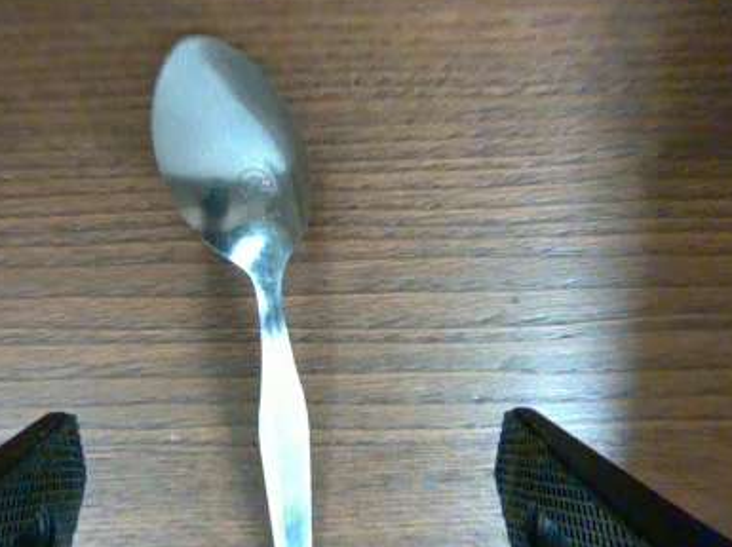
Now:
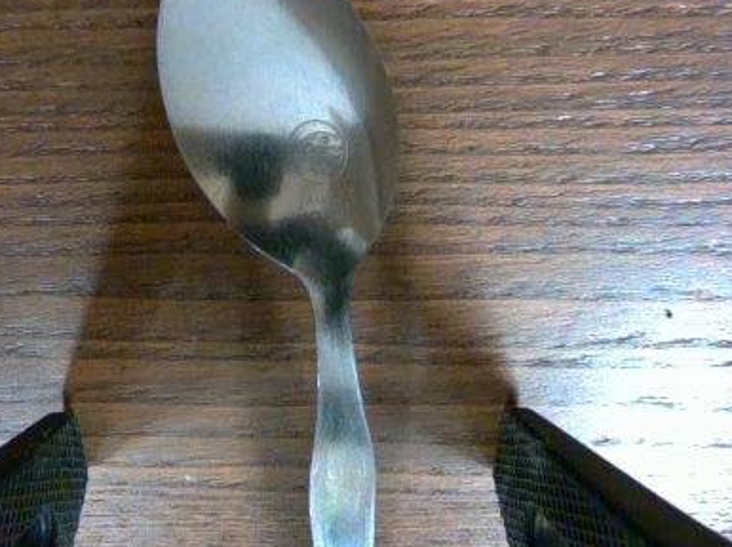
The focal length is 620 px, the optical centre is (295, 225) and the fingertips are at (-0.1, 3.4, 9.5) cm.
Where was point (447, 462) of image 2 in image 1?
[367, 419]
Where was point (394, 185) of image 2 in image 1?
[310, 211]
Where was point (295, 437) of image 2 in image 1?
[251, 402]
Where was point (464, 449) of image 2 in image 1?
[379, 408]
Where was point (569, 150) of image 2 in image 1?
[433, 186]
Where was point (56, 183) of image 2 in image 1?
[78, 215]
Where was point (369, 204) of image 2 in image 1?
[294, 224]
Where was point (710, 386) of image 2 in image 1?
[552, 354]
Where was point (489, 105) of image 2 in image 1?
[376, 156]
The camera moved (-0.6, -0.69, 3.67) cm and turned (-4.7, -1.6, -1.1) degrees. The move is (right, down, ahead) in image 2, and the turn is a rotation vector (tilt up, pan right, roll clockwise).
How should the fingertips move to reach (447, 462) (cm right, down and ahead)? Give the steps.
In image 1: (367, 419)
Lens distortion: small
Without the rotation = (367, 419) rotated by (4.7, 1.6, 1.1) degrees = (380, 366)
Disparity in y = 366 − 462 = -96 px
Pixels from centre = 366 − 225 = 141 px
Depth = (focal length × move down − pixels from centre × move ahead) / disparity = (620 × (-0.69) − 141 × 3.67) / (-96) = (-427.8 − 517.47) / (-96) = -945.27 / (-96) = 9.8 cm
Right of the camera = (x − centre x) × depth / focal length = (447 − 295) × 9.8 / 620 = 2.4 cm
Down from the camera = (y − centre y) × depth / focal length = (462 − 225) × 9.8 / 620 = 3.7 cm
From the fingertips = (right, down, depth) − fingertips = (2.4, 3.7, 9.8) − (-0.1, 3.4, 9.5) = (2.5, 0.3, 0.3) cm
Would closing now pinch that exact spot? maybe
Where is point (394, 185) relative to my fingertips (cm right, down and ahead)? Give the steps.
In image 1: (310, 211)
Lens distortion: small
Without the rotation = (310, 211) rotated by (4.7, 1.6, 1.1) degrees = (328, 160)
Disparity in x = 328 − 394 = -66 px
Pixels from centre = 328 − 295 = 33 px
Depth = (focal length × move right − pixels from centre × move ahead) / disparity = (620 × (-0.6) − 33 × 3.67) / (-66) = (-372 − 121.11) / (-66) = -493.11 / (-66) = 7.5 cm
Right of the camera = (x − centre x) × depth / focal length = (394 − 295) × 7.5 / 620 = 1.2 cm
Down from the camera = (y − centre y) × depth / focal length = (185 − 225) × 7.5 / 620 = -0.5 cm
From the fingertips = (right, down, depth) − fingertips = (1.2, -0.5, 7.5) − (-0.1, 3.4, 9.5) = (1.3, -3.9, -2.0) cm
Would closing now pinch that exact spot? no
